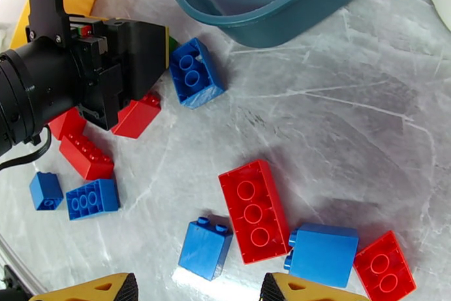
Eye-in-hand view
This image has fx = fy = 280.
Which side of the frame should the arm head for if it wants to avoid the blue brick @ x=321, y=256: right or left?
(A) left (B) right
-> A
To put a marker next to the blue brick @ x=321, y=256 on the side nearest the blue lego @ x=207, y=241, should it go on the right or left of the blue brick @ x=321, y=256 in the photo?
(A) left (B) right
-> A
